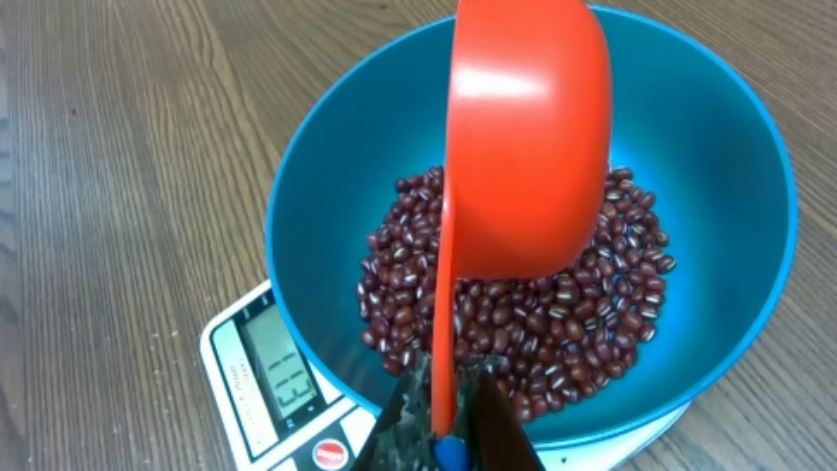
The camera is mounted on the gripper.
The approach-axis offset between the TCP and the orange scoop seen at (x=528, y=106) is 2 centimetres.
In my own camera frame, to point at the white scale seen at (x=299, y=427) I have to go down.
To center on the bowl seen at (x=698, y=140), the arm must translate right.
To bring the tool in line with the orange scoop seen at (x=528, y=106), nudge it right.
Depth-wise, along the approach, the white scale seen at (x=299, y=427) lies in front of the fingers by 10 centimetres.
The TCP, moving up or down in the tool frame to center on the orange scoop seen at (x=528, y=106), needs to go 4 centimetres up.
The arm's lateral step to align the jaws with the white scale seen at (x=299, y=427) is 7 centimetres to the left.
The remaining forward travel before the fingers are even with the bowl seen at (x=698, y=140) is 13 centimetres.
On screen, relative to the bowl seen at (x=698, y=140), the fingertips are lower.
